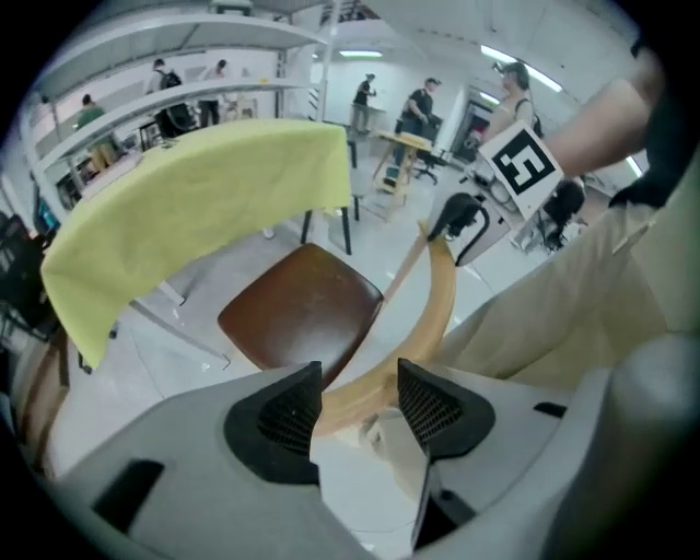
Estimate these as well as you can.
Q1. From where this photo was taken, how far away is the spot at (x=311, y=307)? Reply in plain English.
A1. Along the camera's viewing axis, the spot at (x=311, y=307) is 42.4 cm out.

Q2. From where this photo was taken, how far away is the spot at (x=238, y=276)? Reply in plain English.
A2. Along the camera's viewing axis, the spot at (x=238, y=276) is 89.4 cm out.

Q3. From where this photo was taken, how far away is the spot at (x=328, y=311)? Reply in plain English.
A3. Along the camera's viewing axis, the spot at (x=328, y=311) is 43.0 cm out.

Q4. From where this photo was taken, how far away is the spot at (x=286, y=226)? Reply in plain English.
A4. Along the camera's viewing axis, the spot at (x=286, y=226) is 120.5 cm out.

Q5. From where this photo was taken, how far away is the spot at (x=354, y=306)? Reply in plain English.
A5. Along the camera's viewing axis, the spot at (x=354, y=306) is 45.4 cm out.

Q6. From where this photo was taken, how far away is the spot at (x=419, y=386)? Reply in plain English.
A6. Along the camera's viewing axis, the spot at (x=419, y=386) is 7.1 cm out.

